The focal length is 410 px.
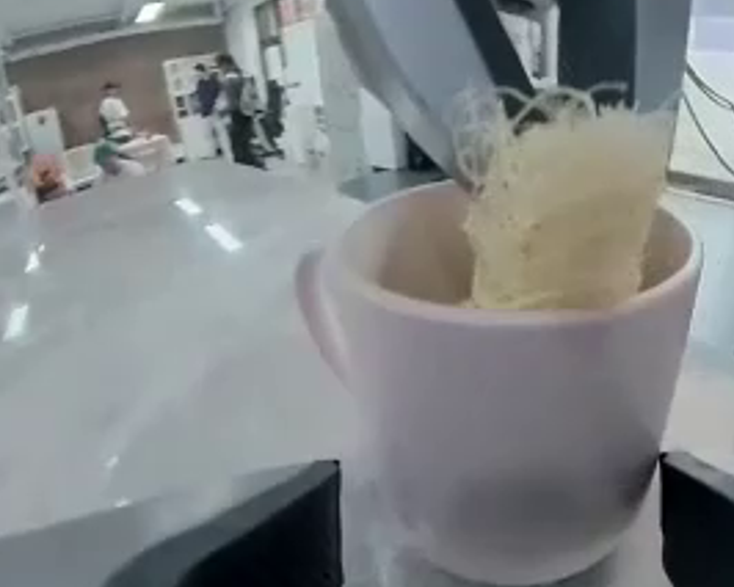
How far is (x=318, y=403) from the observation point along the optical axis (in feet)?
0.598

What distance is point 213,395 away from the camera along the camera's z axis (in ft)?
0.653

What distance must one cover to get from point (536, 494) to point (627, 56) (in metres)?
0.109

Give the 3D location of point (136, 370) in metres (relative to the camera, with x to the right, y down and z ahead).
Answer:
(-0.125, 0.042, 0.226)

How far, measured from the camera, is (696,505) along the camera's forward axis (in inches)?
2.31

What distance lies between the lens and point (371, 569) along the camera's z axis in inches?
4.50

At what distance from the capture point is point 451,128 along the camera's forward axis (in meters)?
0.088

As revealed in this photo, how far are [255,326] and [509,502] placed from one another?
0.620 feet

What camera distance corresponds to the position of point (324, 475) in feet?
0.288

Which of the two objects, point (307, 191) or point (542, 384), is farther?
point (307, 191)

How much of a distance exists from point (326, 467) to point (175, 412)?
5.07 inches

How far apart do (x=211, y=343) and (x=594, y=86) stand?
0.223 m

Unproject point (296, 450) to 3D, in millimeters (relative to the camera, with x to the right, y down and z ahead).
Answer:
(-28, 60, 161)

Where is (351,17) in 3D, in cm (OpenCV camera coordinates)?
(-0.7, -6.7, 9.2)

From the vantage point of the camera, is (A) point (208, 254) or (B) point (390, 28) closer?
(B) point (390, 28)

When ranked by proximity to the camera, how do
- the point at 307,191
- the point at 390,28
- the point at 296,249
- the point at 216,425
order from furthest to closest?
the point at 307,191 > the point at 296,249 > the point at 216,425 > the point at 390,28

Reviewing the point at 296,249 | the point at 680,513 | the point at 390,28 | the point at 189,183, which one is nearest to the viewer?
the point at 680,513

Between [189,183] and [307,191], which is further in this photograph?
[189,183]

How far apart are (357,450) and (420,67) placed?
13.0cm

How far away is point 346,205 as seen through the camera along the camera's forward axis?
1.417 ft

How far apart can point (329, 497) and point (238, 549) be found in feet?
0.093

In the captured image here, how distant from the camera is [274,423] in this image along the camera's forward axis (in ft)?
0.578

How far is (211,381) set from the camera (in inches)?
8.19
